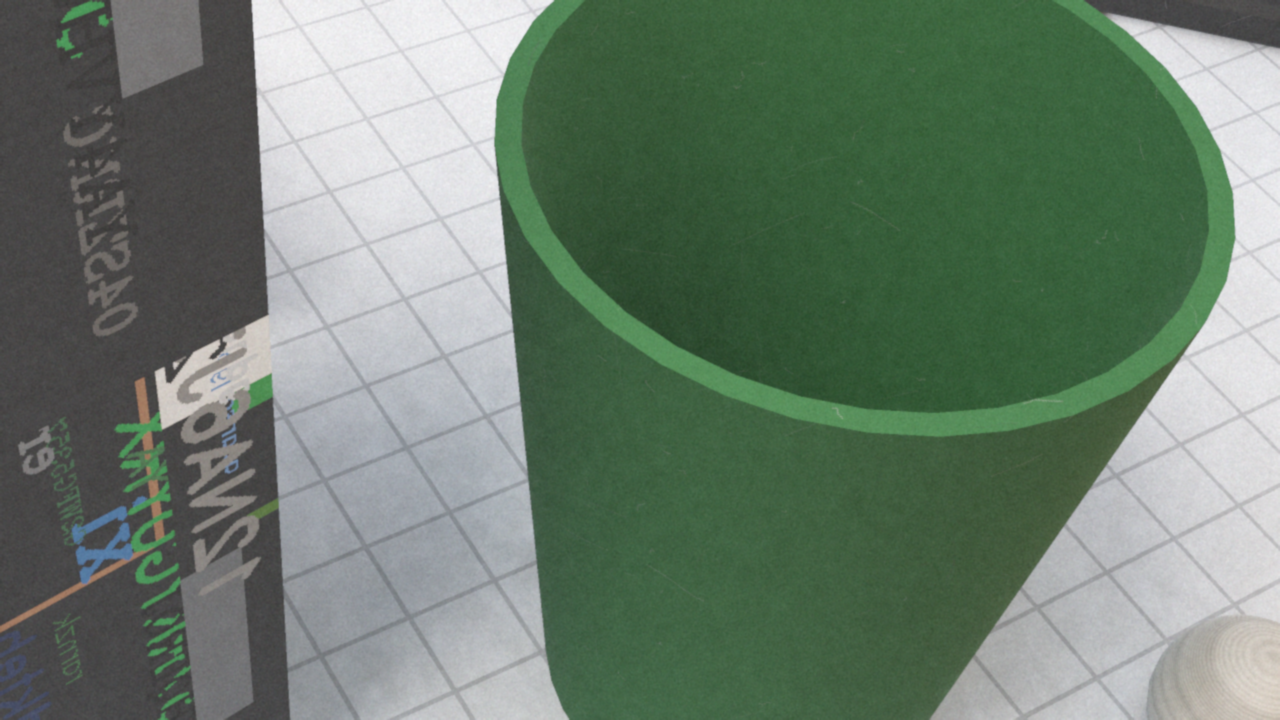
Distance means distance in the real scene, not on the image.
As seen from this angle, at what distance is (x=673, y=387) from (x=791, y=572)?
32 mm

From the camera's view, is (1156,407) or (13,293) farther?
(1156,407)

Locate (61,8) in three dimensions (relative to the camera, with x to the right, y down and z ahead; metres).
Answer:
(-0.046, -0.028, 0.160)

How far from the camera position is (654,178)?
0.267 metres

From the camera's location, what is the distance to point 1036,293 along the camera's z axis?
264mm

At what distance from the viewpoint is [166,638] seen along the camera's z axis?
0.755ft

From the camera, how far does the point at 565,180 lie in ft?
0.818

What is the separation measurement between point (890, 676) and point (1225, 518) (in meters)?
0.104

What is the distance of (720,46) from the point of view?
25.8cm

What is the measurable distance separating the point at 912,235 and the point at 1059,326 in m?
0.027

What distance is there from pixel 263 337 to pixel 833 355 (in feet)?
0.364

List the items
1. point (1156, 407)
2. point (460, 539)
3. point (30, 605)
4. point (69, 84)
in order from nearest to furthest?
point (69, 84)
point (30, 605)
point (460, 539)
point (1156, 407)

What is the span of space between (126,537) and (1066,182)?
4.88 inches

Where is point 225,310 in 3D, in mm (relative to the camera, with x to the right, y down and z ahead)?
(-41, -5, 199)

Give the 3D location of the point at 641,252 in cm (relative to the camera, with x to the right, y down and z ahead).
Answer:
(0.0, -1.5, 27.4)

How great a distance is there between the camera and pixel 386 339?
1.095 feet

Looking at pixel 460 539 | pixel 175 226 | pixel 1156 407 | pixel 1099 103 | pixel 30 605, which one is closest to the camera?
pixel 175 226

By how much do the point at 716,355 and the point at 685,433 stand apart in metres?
0.089

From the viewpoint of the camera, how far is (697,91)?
26.1 cm

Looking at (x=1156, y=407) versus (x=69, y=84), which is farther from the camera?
(x=1156, y=407)

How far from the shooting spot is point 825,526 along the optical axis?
8.37 inches

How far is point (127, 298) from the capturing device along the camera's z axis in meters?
0.188

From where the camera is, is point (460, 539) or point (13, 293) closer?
point (13, 293)
